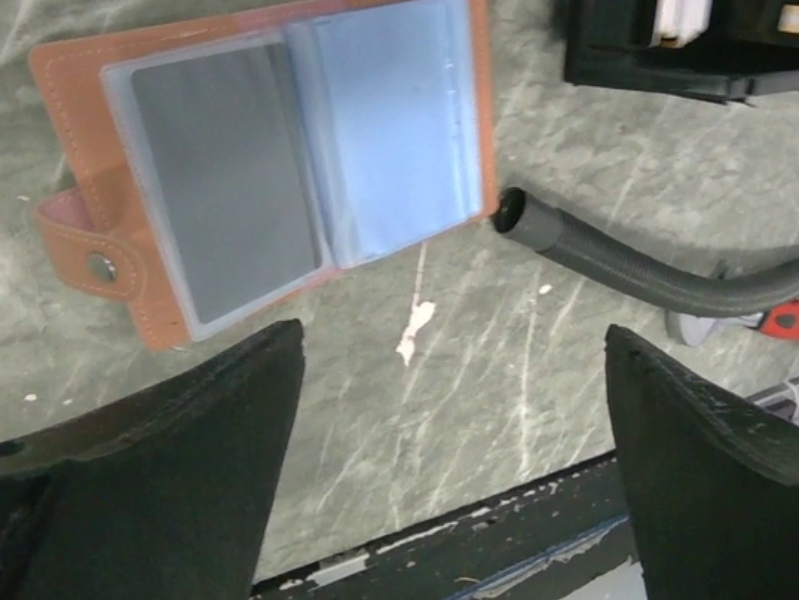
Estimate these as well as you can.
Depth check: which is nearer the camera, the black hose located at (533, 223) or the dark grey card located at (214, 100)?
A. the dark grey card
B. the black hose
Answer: A
